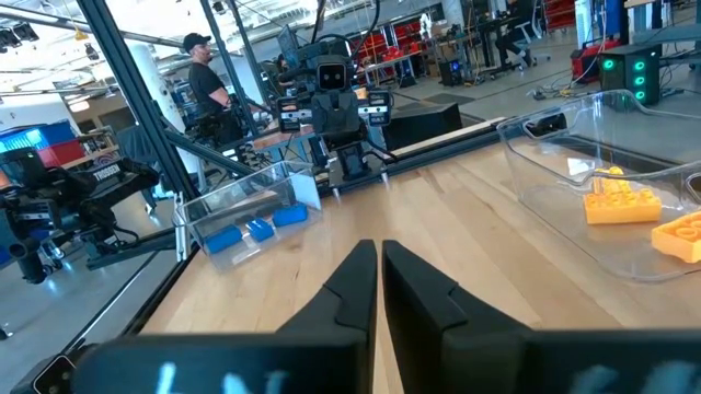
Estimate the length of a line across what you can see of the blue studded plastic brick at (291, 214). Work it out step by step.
Physical size ≈ 6.8 cm
Endpoints: (273, 219), (307, 211)
Apparent size = √((307 - 273)² + (219 - 211)²) = 35 px
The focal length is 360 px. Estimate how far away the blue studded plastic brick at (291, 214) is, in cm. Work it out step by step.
Depth = focal length · physical size / apparent size = 360 · 6.8 / 35 = 69.9 cm
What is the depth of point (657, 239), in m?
0.326
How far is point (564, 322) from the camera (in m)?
0.289
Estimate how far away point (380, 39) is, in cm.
526.1
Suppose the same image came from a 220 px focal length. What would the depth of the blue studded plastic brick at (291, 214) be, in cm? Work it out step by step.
Depth = focal length · physical size / apparent size = 220 · 6.8 / 35 = 42.7 cm
